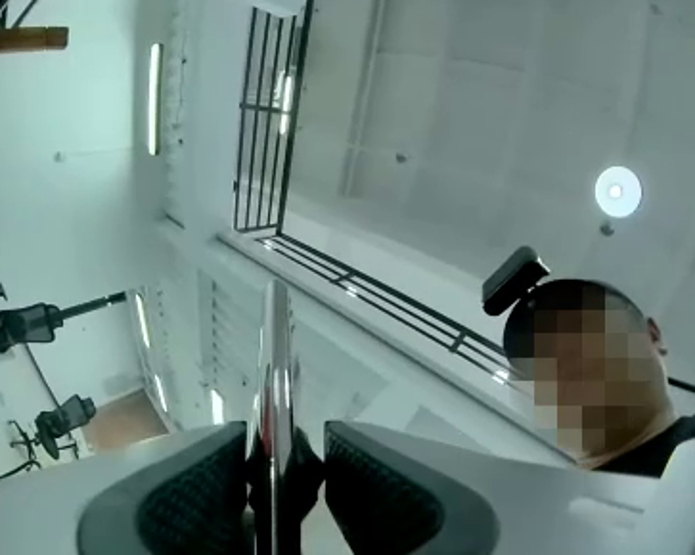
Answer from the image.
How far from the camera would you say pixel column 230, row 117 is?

2.562m

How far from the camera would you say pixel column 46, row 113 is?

1.751m

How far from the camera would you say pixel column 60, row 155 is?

2.077m

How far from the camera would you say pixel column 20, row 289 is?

2.184m

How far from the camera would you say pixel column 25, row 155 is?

1.745m

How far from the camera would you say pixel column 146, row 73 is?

2.428m

